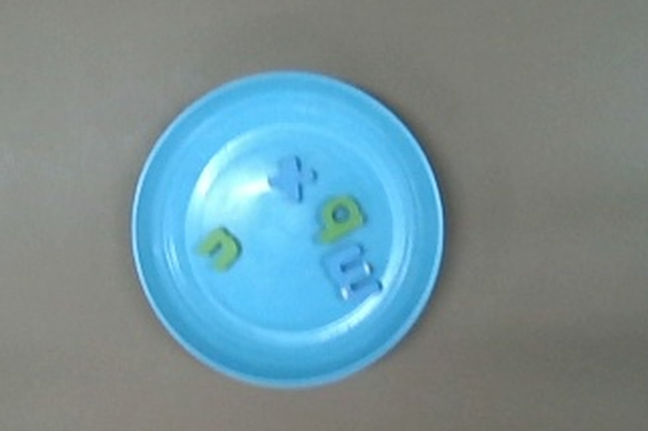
the blue plate at (246,319) width, estimated: 7.9 inches
depth reading for the blue plate at (246,319): 20.9 inches
